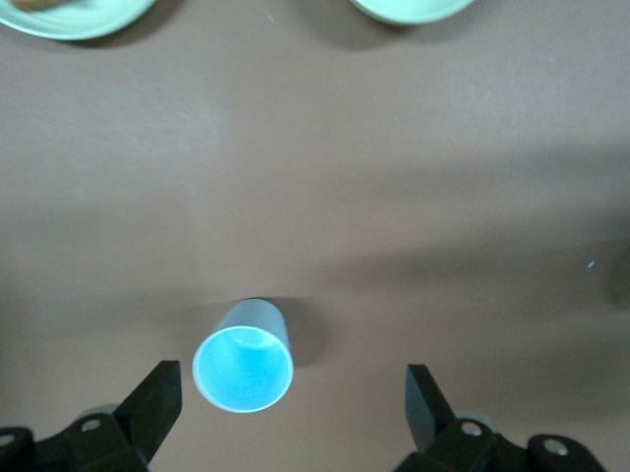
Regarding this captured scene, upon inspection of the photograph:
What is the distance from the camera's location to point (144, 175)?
34.5 centimetres

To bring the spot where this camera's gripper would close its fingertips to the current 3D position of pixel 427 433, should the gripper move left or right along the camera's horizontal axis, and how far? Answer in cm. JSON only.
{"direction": "right", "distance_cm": 4.5}

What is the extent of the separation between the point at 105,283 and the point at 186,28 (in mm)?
245

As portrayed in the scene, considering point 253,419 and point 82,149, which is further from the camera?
point 253,419

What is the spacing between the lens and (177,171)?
34.5cm

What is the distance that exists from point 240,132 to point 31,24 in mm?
178

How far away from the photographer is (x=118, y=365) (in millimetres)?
388

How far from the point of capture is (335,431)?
0.416 meters

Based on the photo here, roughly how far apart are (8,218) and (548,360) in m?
0.557

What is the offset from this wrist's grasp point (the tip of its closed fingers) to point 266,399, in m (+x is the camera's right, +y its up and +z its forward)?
(-0.032, -0.069, 0.148)

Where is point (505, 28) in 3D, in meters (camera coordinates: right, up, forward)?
(0.162, 0.184, 0.327)

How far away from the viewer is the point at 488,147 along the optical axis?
35.0cm

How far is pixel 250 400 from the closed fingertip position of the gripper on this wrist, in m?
0.175

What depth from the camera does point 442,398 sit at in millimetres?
123

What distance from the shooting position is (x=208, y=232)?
0.360 m

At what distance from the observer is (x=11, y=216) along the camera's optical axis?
13.75 inches

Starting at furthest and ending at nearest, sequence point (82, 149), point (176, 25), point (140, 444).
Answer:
point (82, 149)
point (176, 25)
point (140, 444)

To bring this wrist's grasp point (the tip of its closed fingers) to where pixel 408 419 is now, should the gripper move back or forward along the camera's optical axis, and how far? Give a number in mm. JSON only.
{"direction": "back", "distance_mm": 18}

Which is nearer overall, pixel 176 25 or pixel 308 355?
pixel 176 25

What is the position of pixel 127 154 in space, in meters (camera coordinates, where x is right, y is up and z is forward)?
(-0.171, 0.077, 0.340)

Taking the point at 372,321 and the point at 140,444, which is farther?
the point at 372,321

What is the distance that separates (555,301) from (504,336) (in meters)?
0.063

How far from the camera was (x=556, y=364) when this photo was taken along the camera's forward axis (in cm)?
40.7

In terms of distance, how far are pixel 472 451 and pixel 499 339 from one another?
34.0 cm

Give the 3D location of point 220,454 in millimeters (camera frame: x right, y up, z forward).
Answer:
(-108, -237, 418)

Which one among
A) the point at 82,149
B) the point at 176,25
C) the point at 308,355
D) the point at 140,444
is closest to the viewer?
the point at 140,444

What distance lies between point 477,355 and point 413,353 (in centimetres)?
6.9
